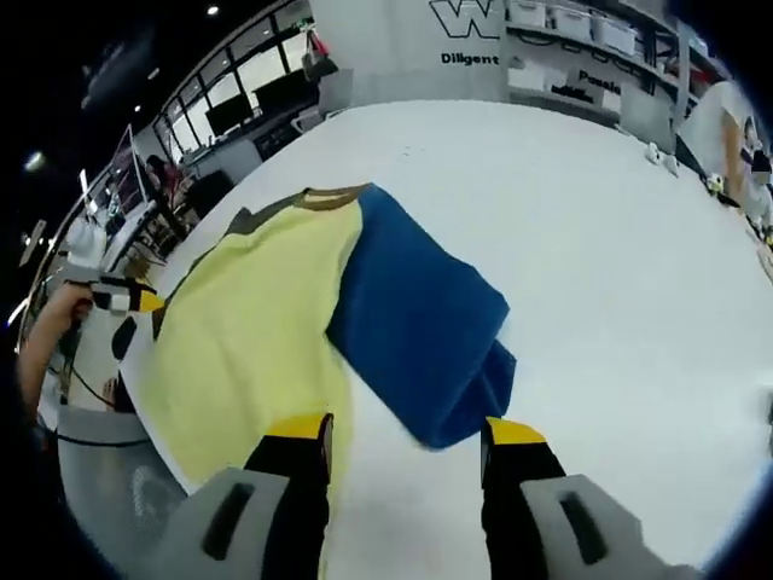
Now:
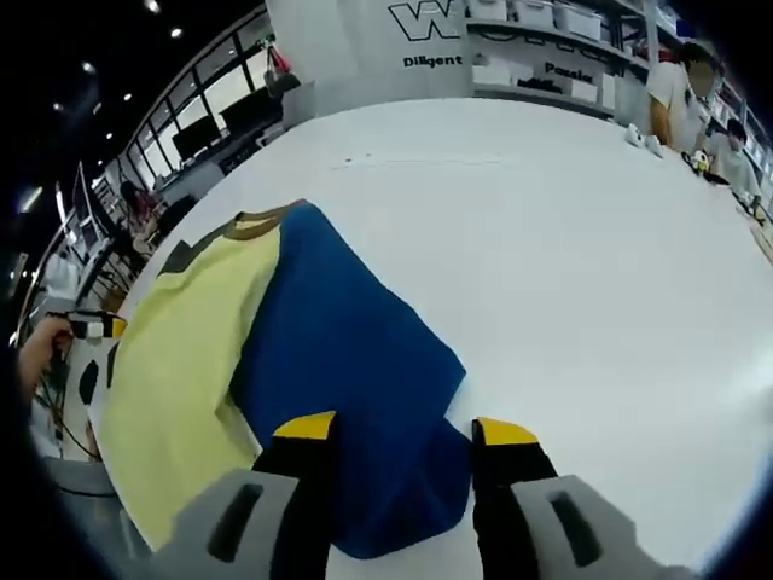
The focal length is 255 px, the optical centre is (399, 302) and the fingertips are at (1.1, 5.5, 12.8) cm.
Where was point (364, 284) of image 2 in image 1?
[434, 252]
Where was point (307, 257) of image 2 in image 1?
[385, 228]
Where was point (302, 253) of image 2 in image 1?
[380, 224]
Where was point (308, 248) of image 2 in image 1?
[385, 221]
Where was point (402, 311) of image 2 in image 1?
[467, 271]
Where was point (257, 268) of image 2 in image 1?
[347, 232]
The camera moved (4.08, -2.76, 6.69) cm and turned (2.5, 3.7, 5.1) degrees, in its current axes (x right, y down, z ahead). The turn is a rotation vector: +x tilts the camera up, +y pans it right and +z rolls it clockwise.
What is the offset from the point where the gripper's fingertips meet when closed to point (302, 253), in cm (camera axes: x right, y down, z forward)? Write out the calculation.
Match in image 1: (380, 224)
Lens distortion: too large to triangulate
Depth ≈ 20.9 cm
Right of the camera ≈ -8.5 cm
Down from the camera ≈ -4.3 cm
Offset = (right, down, depth) - fingertips = (-8.5, -4.3, 20.9) - (1.1, 5.5, 12.8) = (-9.6, -9.8, 8.1) cm
If I closed now, would that point be between the fingertips? no
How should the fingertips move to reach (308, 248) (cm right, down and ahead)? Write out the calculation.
Match in image 1: (385, 221)
Lens distortion: too large to triangulate
Depth ≈ 21.2 cm
Right of the camera ≈ -8.1 cm
Down from the camera ≈ -4.8 cm
Offset = (right, down, depth) - fingertips = (-8.1, -4.8, 21.2) - (1.1, 5.5, 12.8) = (-9.2, -10.3, 8.4) cm
If I closed now, would that point be between the fingertips? no
